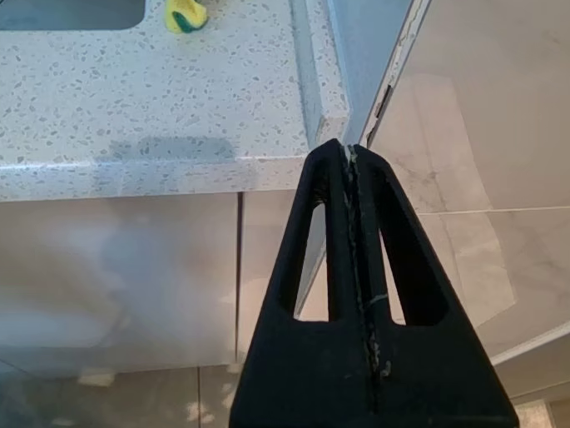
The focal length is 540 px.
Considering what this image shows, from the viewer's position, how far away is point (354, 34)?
252mm

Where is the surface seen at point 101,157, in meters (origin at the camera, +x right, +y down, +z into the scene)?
(-0.098, -0.030, 0.290)

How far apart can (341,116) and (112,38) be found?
0.156 metres

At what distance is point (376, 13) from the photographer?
0.710 ft

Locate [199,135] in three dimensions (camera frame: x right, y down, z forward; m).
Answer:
(-0.048, -0.044, 0.301)

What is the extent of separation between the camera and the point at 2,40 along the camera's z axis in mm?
319

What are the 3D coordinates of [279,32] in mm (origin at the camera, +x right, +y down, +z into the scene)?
(-3, -115, 337)

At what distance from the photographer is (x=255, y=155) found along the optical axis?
299 mm

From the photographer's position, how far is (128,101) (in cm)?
30.7

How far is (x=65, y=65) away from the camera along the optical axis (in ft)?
1.031

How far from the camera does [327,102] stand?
0.893 ft

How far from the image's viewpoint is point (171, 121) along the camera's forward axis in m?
0.303

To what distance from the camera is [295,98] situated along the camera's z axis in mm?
316

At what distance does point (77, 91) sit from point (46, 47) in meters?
0.040
